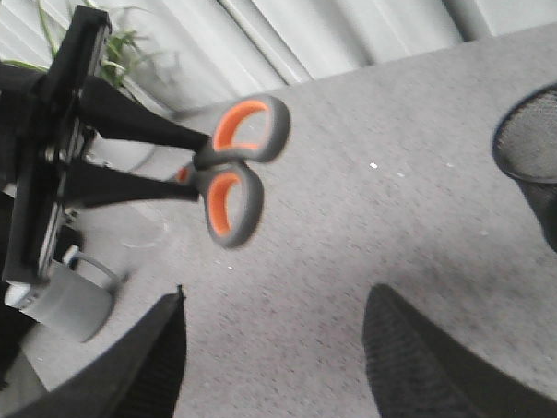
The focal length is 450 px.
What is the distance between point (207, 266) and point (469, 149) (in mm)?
365

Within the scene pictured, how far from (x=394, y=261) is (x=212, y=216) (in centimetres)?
24.1

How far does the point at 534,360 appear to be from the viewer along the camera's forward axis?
30.0cm

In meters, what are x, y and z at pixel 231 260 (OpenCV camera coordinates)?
(-0.062, 0.068, 0.598)

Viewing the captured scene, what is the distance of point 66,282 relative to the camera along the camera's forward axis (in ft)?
2.153

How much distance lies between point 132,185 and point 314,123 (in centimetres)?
47.0

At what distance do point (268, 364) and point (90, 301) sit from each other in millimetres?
364

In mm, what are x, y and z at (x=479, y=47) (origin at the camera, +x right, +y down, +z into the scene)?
(242, -195, 547)

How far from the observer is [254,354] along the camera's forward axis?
46.3 centimetres

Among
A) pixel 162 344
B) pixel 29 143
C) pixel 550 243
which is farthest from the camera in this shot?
pixel 550 243

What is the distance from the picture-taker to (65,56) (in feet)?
0.800

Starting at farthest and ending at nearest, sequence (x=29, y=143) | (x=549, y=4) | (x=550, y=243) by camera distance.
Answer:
(x=549, y=4) > (x=550, y=243) > (x=29, y=143)

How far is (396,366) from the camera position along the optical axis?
90 mm

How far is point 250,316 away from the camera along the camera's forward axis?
1.650 ft

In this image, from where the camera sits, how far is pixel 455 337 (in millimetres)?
343

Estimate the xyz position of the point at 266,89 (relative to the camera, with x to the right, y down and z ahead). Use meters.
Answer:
(-0.024, -0.235, 0.881)

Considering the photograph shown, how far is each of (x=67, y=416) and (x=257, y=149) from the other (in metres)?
0.154

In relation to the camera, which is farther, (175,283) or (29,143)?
(175,283)

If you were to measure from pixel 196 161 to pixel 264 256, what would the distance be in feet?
1.020

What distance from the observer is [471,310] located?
348 mm

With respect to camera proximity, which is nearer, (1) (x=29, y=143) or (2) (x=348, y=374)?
(1) (x=29, y=143)

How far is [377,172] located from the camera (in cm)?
52.3

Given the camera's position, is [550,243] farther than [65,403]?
Yes
